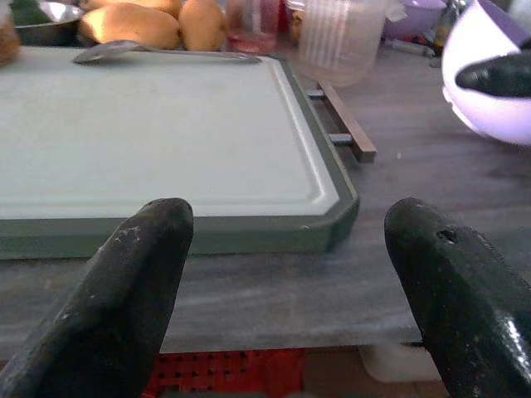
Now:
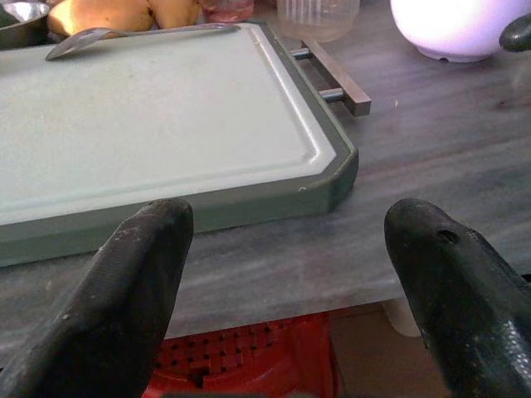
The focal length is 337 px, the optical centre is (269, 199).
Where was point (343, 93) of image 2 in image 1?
[351, 139]
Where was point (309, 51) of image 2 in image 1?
[324, 94]
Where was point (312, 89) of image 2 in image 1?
[322, 130]
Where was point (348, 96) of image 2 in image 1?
[356, 143]
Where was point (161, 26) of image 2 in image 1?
[187, 48]
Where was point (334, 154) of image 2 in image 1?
[338, 198]
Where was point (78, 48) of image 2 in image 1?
[106, 56]
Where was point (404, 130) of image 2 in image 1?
[404, 183]
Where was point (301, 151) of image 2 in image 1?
[306, 190]
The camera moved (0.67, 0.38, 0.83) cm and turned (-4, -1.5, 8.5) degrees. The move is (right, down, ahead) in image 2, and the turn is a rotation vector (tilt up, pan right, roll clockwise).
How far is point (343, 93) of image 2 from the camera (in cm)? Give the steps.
In image 1: (351, 139)
Lens distortion: small
Corrected for the turn = (351, 139) rotated by (4, 1.5, -8.5) degrees = (350, 102)
Shift in y = 102 − 93 = 9 px, too small to triangulate
Depth by eye ≈ 23.6 cm
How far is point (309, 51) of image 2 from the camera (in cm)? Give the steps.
In image 1: (324, 94)
Lens distortion: small
Corrected for the turn = (324, 94) rotated by (4, 1.5, -8.5) degrees = (316, 59)
Shift in y = 59 − 51 = 8 px, too small to triangulate
Depth by eye ≈ 30.6 cm
